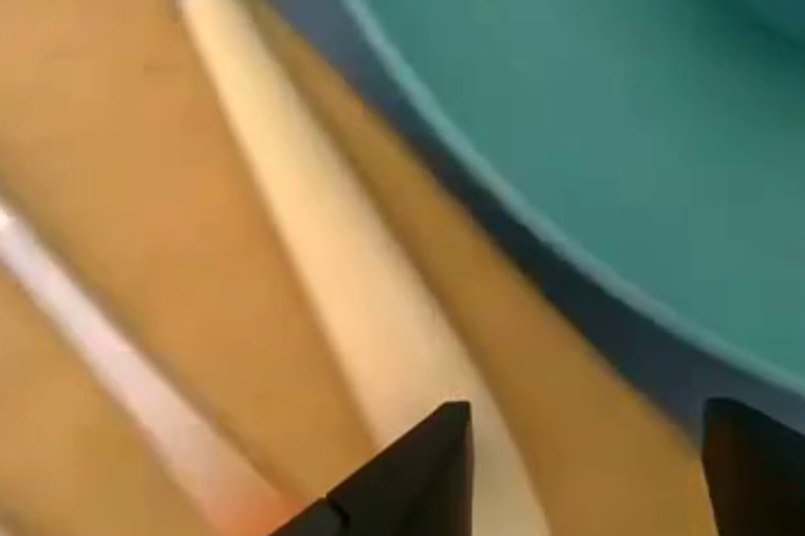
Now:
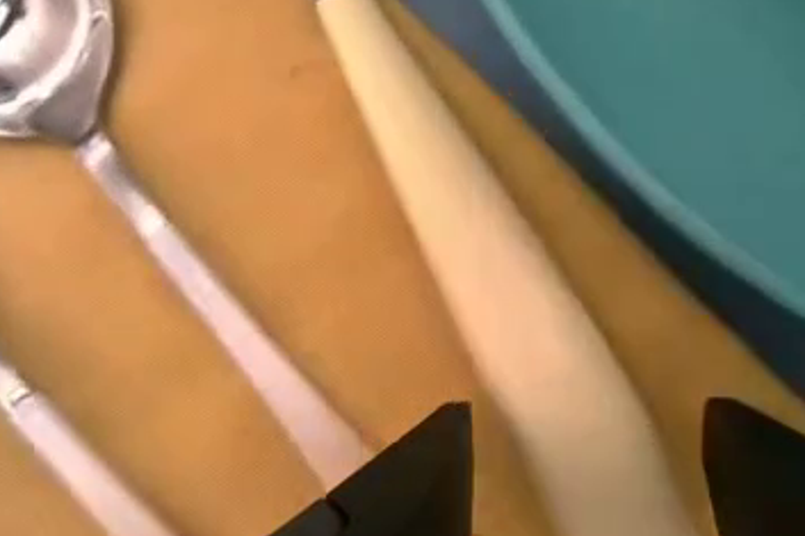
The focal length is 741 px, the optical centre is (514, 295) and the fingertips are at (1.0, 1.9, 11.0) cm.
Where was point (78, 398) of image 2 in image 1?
out of view
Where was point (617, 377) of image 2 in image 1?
[471, 371]
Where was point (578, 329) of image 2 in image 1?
[436, 327]
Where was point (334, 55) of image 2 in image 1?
[197, 54]
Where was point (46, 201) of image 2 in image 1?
out of view
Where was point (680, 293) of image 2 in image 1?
[530, 290]
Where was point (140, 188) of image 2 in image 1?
out of view
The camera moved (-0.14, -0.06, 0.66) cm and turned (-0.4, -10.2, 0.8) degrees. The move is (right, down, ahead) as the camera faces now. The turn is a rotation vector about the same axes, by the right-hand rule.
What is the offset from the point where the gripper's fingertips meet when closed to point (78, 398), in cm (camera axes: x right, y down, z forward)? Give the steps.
Match in image 1: out of view, so can't triangulate
Depth: about 11.2 cm
Right of the camera = (x - centre x) * depth / focal length = (78 - 514) * 11.2 / 741 = -6.6 cm
Down from the camera = (y - centre y) * depth / focal length = (398 - 295) * 11.2 / 741 = 1.6 cm
Offset = (right, down, depth) - fingertips = (-6.6, 1.6, 11.2) - (1.0, 1.9, 11.0) = (-7.6, -0.3, 0.2) cm
Between the fingers? no
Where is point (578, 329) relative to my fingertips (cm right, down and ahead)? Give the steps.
Match in image 1: (436, 327)
Lens distortion: small
Corrected for the turn = (436, 327) rotated by (0.4, 10.2, -0.8) degrees = (569, 322)
Parallax in x = 569 - 578 = -9 px, too small to triangulate
Depth: about 10.8 cm
Right of the camera = (x - centre x) * depth / focal length = (578 - 514) * 10.8 / 741 = 0.9 cm
Down from the camera = (y - centre y) * depth / focal length = (329 - 295) * 10.8 / 741 = 0.5 cm
Offset = (right, down, depth) - fingertips = (0.9, 0.5, 10.8) - (1.0, 1.9, 11.0) = (-0.1, -1.4, -0.2) cm
Between the fingers? maybe
